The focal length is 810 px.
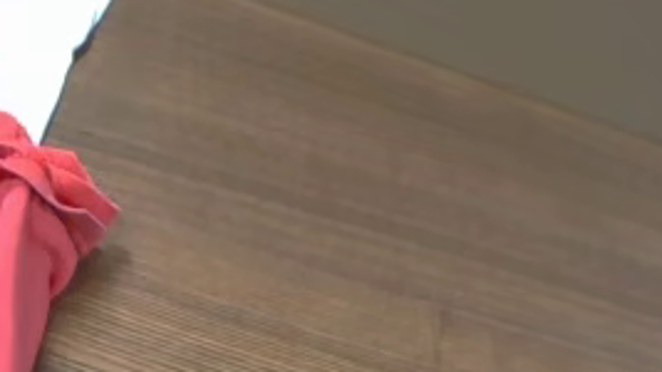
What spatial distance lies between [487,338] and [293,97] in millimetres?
199

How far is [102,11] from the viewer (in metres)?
0.510

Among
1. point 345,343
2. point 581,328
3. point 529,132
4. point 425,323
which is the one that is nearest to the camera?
point 345,343

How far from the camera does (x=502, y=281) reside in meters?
0.432

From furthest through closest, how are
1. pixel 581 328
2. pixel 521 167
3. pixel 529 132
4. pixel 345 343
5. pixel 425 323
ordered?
pixel 529 132 > pixel 521 167 > pixel 581 328 > pixel 425 323 > pixel 345 343

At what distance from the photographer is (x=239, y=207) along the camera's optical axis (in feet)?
1.327

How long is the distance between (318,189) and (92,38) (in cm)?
17.1

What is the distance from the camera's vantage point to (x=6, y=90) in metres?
0.399

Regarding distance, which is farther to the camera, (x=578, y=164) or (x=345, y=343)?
(x=578, y=164)

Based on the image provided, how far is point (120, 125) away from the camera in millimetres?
423

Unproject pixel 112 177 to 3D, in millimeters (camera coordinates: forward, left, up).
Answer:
(388, 106, 5)

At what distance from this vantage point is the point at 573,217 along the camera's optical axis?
51.0cm

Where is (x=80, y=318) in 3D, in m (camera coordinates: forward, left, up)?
(0.317, 0.098, -0.051)

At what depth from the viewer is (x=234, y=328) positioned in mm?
340

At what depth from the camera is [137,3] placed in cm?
53.7

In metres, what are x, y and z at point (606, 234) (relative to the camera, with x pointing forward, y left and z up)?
(0.506, -0.169, -0.029)

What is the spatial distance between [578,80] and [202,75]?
30.6 cm

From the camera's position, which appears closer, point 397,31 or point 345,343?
point 345,343

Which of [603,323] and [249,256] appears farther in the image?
[603,323]

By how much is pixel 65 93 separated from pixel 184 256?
0.429ft

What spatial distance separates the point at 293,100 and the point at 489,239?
148mm

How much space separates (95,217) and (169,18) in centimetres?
25.1

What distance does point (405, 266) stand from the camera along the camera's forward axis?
1.354 feet
